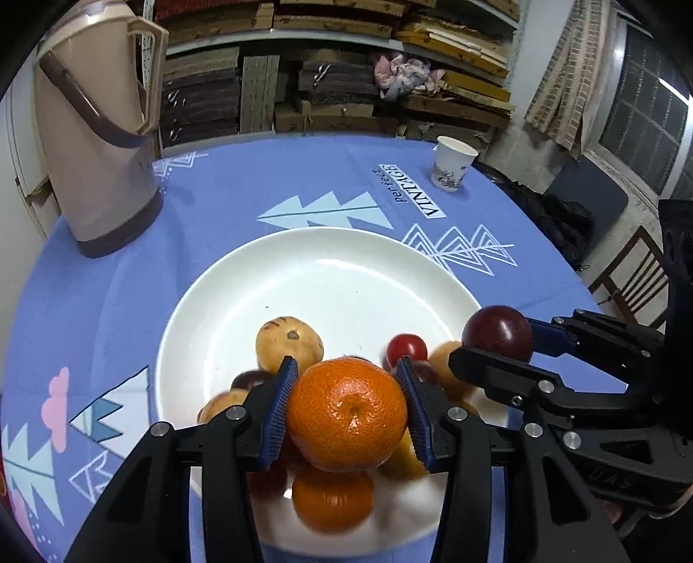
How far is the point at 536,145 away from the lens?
1071mm

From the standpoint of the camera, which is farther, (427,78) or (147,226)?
(427,78)

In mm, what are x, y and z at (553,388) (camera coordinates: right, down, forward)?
(78, 36, 75)

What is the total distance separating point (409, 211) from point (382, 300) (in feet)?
0.58

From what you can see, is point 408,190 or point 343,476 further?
point 408,190

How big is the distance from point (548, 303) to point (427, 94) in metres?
1.21

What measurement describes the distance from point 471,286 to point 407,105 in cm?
113.9

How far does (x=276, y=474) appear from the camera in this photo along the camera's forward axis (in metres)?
0.12

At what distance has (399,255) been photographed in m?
0.24

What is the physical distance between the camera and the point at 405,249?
0.796 feet

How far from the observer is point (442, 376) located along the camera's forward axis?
0.17 metres

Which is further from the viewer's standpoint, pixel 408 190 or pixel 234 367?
pixel 408 190

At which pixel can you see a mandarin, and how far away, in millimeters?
[347,414], 81 millimeters

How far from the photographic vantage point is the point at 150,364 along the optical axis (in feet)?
0.57

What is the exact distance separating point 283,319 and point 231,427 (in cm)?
11.4

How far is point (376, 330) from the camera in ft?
0.72

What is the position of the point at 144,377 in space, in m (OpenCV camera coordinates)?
(-0.169, 0.069, 0.166)

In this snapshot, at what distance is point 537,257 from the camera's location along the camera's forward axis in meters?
0.34
